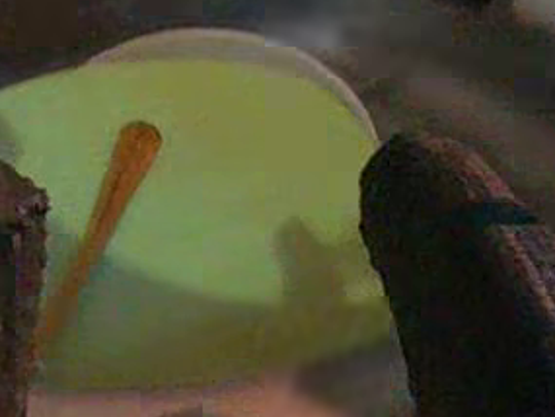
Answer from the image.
camera to the surface at [203, 22] distance pls
Measure in centimetres. -> The surface at [203, 22] sits about 55 cm away.
camera to the thin orange utensil @ [104, 209] distance pls
Measure in centimetres. -> The thin orange utensil @ [104, 209] sits about 34 cm away.
camera to the plate @ [199, 238] distance pls
Measure in centimetres. -> The plate @ [199, 238] sits about 34 cm away.
